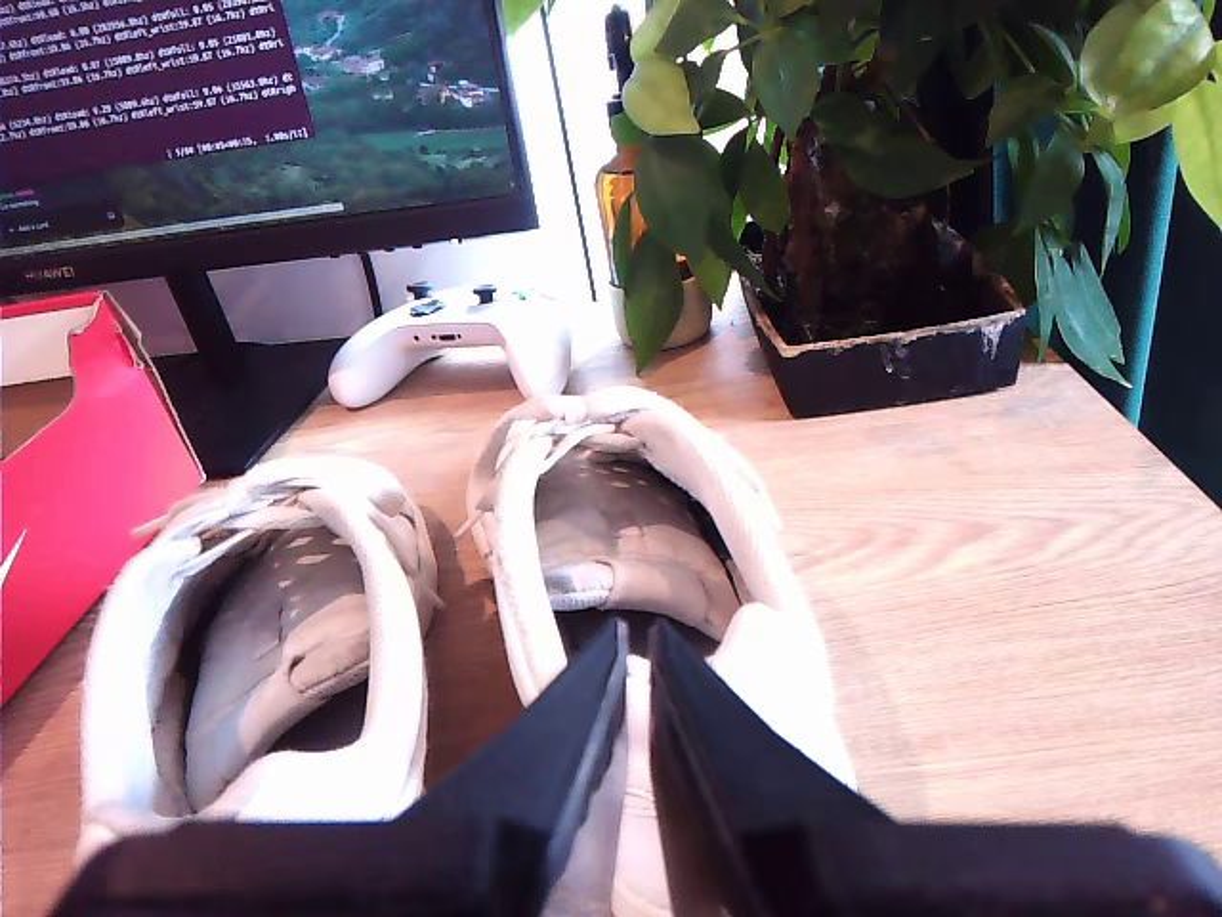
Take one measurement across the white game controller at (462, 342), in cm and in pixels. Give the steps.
Actual size ≈ 14.9 cm
Endpoints: (340, 350), (570, 335)
Apparent size = √((570 - 340)² + (350 - 335)²) = 230 px
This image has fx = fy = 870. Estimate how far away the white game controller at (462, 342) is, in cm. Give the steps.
Depth = focal length · actual size / apparent size = 870 · 14.9 / 230 = 56.4 cm
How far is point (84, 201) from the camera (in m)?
0.46
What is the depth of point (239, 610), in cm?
28.8
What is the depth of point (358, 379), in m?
0.54
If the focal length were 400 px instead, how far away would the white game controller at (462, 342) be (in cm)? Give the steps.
Depth = focal length · actual size / apparent size = 400 · 14.9 / 230 = 25.9 cm
